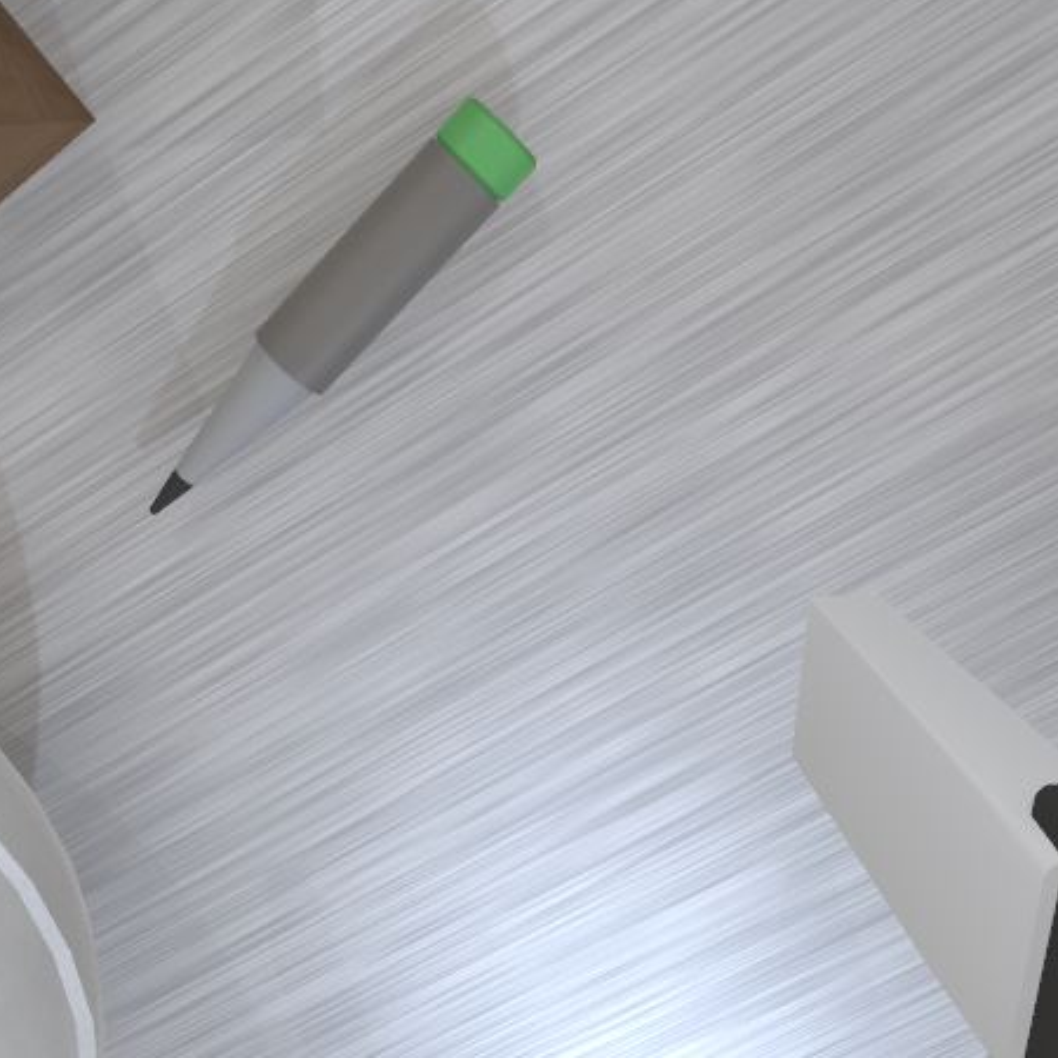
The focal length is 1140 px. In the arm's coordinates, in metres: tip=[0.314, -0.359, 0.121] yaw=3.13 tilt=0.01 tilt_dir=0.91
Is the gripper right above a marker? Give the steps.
Marker: pixel (363, 283)
Where the gripper would land: (387, 460)
Offset right in the image: about -0.003 m
Offset up in the image: about 0.038 m
Image right, in the arm's axes = (cos(yaw), sin(yaw)) = (cos(3.13), sin(3.13)) = (-1.000, 0.012)
Image up, in the arm's axes = (-sin(yaw), cos(yaw)) = (-0.012, -1.000)
Move = offset right * image right + offset up * image up = -0.003 * (-1.000, 0.012) + 0.038 * (-0.012, -1.000) = (0.003, -0.038) m
Target = tip + move = (0.314, -0.359) + (0.003, -0.038) = (0.317, -0.397) m
Length of the move = sqrt(0.003^2 + (-0.038)^2) = 0.038 m
Lined up (within 0.02 m)? 0.038 >= 0.02, so no
